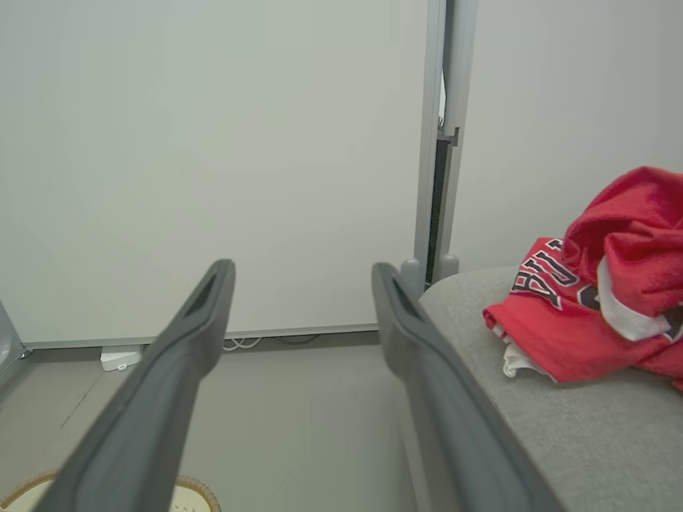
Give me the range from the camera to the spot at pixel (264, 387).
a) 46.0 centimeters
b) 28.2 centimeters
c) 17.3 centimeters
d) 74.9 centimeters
d
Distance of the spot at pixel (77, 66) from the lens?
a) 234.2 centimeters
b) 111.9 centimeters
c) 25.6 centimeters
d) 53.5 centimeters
d
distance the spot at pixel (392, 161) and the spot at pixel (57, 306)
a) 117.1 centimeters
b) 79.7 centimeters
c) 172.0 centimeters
b
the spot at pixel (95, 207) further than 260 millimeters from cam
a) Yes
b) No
a
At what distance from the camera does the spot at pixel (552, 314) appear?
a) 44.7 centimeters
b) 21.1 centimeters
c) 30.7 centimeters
c
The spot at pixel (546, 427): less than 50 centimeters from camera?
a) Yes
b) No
a
